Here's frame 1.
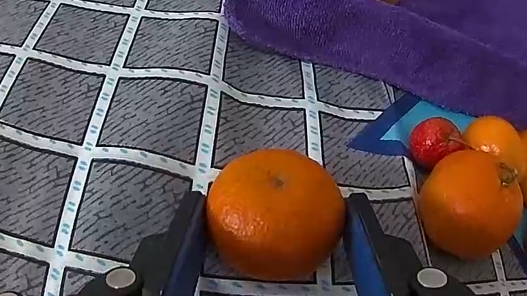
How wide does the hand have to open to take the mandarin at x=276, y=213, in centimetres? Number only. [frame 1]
3.8
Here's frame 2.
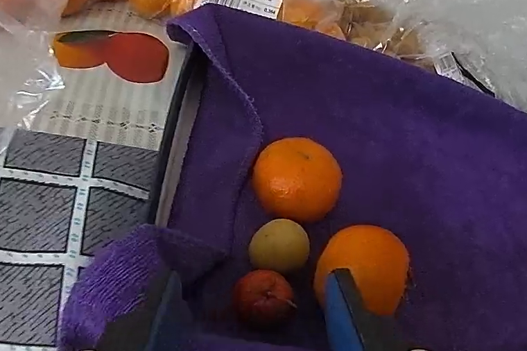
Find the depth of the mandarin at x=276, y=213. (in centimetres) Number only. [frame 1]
10.1
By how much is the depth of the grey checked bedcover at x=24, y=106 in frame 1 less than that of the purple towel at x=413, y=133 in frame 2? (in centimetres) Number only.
15.2
